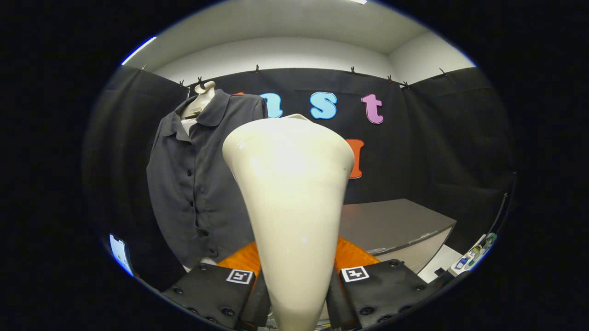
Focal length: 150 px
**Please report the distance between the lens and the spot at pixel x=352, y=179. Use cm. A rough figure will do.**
approximately 109 centimetres

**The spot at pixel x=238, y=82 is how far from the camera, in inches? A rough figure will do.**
approximately 40 inches

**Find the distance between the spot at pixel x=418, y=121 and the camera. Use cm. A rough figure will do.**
approximately 91 centimetres

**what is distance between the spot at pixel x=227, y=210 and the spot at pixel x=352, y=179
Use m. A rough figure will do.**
approximately 0.95 metres

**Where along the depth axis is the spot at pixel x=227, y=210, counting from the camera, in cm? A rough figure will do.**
approximately 35 centimetres

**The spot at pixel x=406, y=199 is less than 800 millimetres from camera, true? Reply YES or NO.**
YES

